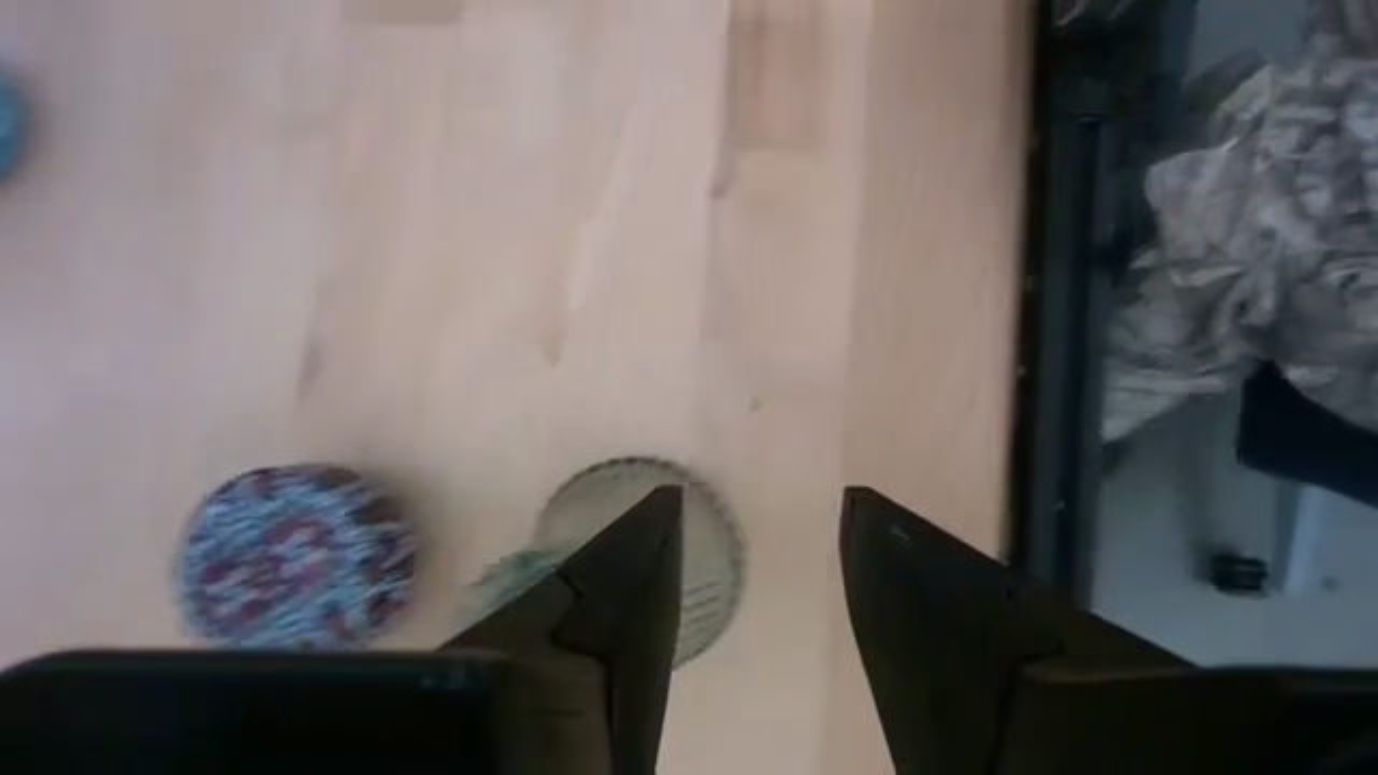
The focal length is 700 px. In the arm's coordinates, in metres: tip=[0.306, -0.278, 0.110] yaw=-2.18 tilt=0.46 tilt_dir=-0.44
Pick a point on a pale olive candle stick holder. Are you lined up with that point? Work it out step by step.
Pale olive candle stick holder: at (711, 565)
Spot straight below the gripper: (758, 493)
Gap right in the picture ≈ -0.016 m
Gap up in the picture ≈ -0.023 m
Picture right, in the arm's axes = (cos(yaw), sin(yaw)) = (cos(-2.18), sin(-2.18)) = (-0.572, -0.820)
Picture up, in the arm's axes = (-sin(yaw), cos(yaw)) = (0.820, -0.572)
Move = gap right × picture right + gap up × picture up = -0.016 × (-0.572, -0.820) + (-0.023) × (0.820, -0.572) = (-0.010, 0.026) m
New position = tip + move = (0.306, -0.278) + (-0.010, 0.026) = (0.296, -0.252) m
Distance to move = √((-0.010)² + 0.026²) = 0.028 m
Lined up (within 0.02 m)? 0.028 ≥ 0.02, so no
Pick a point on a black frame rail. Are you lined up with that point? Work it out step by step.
Black frame rail: at (1060, 323)
Spot straight below the gripper: (758, 493)
Gap right in the picture ≈ 0.090 m
Gap up in the picture ≈ 0.051 m
Picture right, in the arm's axes = (cos(yaw), sin(yaw)) = (cos(-2.18), sin(-2.18)) = (-0.572, -0.820)
Picture up, in the arm's axes = (-sin(yaw), cos(yaw)) = (0.820, -0.572)
Move = gap right × picture right + gap up × picture up = 0.090 × (-0.572, -0.820) + 0.051 × (0.820, -0.572) = (-0.010, -0.103) m
New position = tip + move = (0.306, -0.278) + (-0.010, -0.103) = (0.296, -0.381) m
Distance to move = √((-0.010)² + (-0.103)²) = 0.103 m
Lined up (within 0.02 m)? 0.103 ≥ 0.02, so no
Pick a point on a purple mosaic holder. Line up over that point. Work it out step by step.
Purple mosaic holder: at (293, 558)
Spot straight below the gripper: (758, 493)
Gap right in the picture ≈ -0.130 m
Gap up in the picture ≈ -0.018 m
Picture right, in the arm's axes = (cos(yaw), sin(yaw)) = (cos(-2.18), sin(-2.18)) = (-0.572, -0.820)
Picture up, in the arm's axes = (-sin(yaw), cos(yaw)) = (0.820, -0.572)
Move = gap right × picture right + gap up × picture up = -0.130 × (-0.572, -0.820) + (-0.018) × (0.820, -0.572) = (0.060, 0.117) m
New position = tip + move = (0.306, -0.278) + (0.060, 0.117) = (0.366, -0.161) m
Distance to move = √(0.060² + 0.117²) = 0.131 m
Lined up already (within 0.02 m)? 0.131 ≥ 0.02, so no
